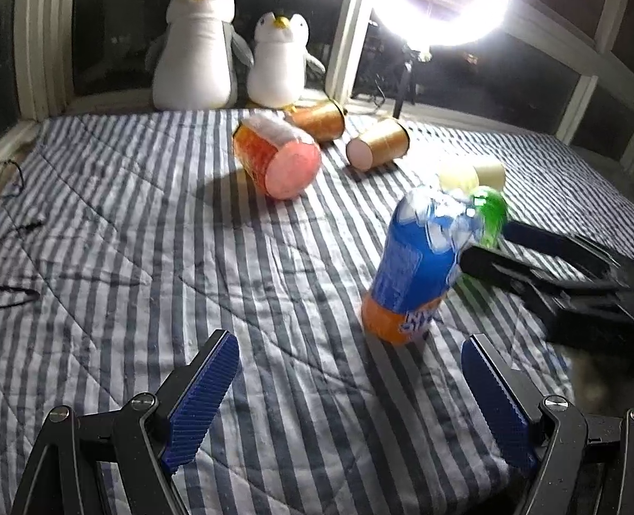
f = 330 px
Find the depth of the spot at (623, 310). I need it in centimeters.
Estimated at 10.2 cm.
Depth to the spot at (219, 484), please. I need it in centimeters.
Maybe 17.3 cm.
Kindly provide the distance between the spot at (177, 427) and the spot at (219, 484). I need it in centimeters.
It comes to 15.2 cm.
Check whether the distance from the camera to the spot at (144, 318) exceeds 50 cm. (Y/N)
N
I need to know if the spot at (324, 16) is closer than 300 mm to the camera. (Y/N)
N
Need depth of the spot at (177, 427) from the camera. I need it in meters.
It's 0.070 m away.
